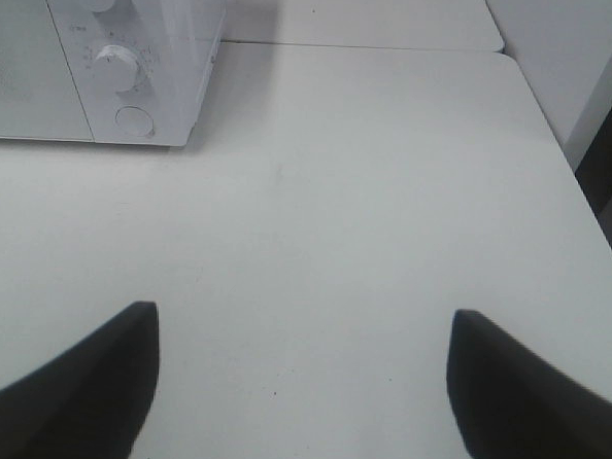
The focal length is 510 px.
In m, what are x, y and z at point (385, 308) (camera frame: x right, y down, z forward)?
(0.066, 0.065, 0.426)

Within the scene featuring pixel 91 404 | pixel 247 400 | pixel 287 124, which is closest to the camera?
pixel 91 404

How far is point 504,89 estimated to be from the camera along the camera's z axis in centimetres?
63.3

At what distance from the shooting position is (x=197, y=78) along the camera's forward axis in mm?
537

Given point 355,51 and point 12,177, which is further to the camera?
point 355,51

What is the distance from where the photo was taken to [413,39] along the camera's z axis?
69.4 centimetres

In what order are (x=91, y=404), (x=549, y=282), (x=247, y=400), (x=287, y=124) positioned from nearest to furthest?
(x=91, y=404) < (x=247, y=400) < (x=549, y=282) < (x=287, y=124)

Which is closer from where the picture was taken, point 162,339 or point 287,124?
point 162,339

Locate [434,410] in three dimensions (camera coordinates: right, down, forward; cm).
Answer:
(9.1, 12.8, 37.3)

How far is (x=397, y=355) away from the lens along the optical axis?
1.309 ft

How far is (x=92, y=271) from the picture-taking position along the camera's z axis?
0.44 metres

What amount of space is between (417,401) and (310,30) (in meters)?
0.52

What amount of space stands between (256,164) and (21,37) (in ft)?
0.76

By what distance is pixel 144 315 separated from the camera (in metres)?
0.11

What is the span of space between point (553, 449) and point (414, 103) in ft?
1.85

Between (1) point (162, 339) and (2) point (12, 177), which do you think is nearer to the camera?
(1) point (162, 339)

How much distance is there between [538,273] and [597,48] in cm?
23.6

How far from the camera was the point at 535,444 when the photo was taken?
0.283 ft

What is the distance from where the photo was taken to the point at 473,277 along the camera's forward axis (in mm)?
448

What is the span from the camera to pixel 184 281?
0.44 metres

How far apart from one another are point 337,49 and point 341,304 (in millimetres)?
389

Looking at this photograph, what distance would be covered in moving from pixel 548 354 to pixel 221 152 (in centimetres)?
35.5

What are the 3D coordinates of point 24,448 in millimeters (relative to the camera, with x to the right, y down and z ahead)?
(-33, 26, 63)
